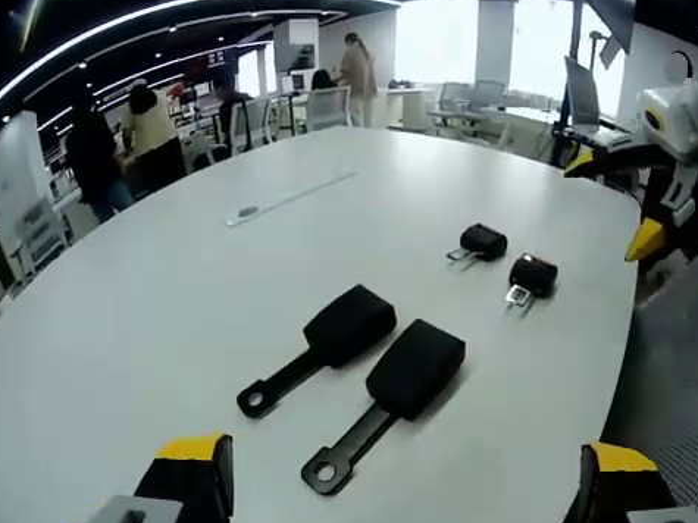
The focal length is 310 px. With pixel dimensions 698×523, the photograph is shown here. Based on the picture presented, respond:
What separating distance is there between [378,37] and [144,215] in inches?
197.03

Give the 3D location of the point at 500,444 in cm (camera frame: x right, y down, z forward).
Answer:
(10.4, 13.0, 17.5)

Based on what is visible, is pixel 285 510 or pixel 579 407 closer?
pixel 285 510

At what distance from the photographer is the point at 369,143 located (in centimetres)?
83.8

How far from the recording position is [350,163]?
2.266 feet

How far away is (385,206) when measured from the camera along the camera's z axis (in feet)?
1.601

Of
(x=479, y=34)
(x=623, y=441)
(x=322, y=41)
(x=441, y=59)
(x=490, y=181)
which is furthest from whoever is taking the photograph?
(x=322, y=41)

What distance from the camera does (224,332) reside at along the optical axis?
0.302m

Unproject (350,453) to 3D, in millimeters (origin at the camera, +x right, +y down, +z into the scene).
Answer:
(-4, 129, 185)

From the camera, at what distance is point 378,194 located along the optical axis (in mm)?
529

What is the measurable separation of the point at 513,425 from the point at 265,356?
219mm

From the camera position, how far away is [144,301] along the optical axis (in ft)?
1.193

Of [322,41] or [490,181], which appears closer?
[490,181]

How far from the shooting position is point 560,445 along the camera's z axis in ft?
0.524

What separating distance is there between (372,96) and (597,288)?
3.915 meters

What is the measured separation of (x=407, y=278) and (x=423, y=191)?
244 mm

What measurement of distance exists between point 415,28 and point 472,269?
5.017 metres

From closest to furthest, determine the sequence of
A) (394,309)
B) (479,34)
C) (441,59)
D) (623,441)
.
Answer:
(623,441) → (394,309) → (479,34) → (441,59)

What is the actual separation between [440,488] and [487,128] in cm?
378.7

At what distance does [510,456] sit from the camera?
16.5 cm

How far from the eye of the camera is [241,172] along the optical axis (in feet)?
2.451

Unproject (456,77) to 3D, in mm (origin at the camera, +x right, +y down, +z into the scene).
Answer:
(1404, -2730, 3785)

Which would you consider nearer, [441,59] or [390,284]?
[390,284]
